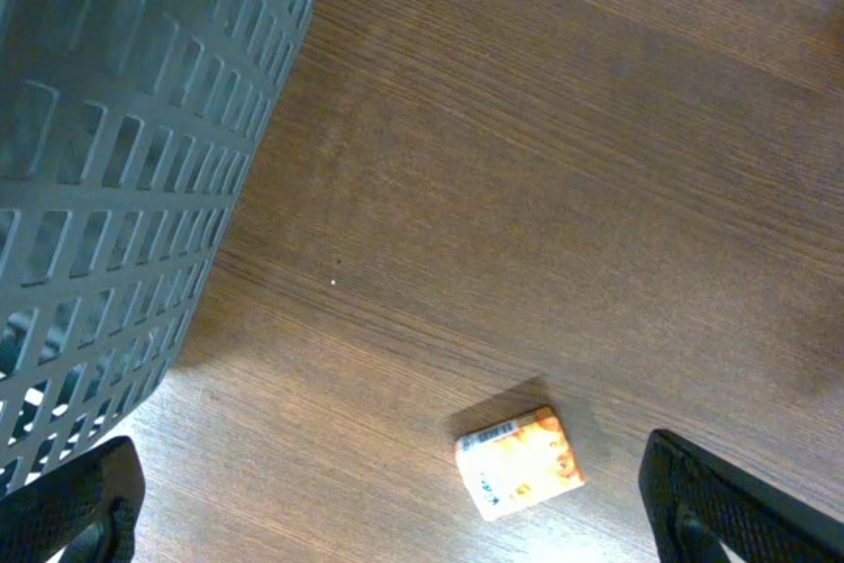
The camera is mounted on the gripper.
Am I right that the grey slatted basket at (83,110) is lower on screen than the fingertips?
no

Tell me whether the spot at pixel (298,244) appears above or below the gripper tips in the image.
above

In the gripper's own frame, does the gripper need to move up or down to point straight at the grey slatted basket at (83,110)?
up

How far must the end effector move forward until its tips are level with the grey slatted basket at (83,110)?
8.9 cm

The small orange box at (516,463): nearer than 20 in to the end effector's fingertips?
yes

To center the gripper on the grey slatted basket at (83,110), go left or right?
left

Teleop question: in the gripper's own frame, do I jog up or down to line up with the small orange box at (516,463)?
down

